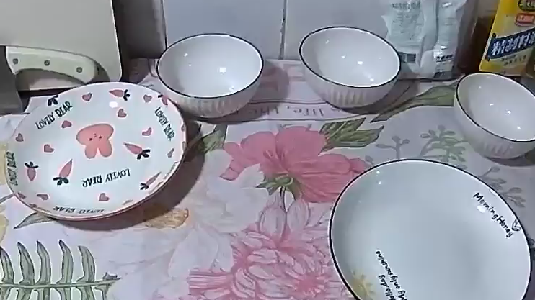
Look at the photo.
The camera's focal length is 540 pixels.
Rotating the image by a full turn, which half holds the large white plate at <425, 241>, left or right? right
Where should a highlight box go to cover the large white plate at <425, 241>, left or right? right
